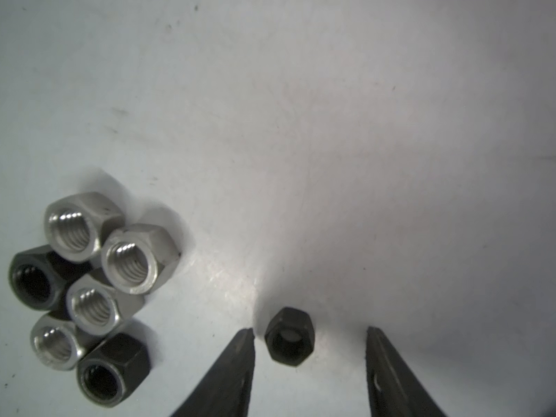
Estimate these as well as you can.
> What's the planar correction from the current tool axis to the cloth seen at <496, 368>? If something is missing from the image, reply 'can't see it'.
can't see it
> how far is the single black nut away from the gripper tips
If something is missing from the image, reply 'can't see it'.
1.0 centimetres
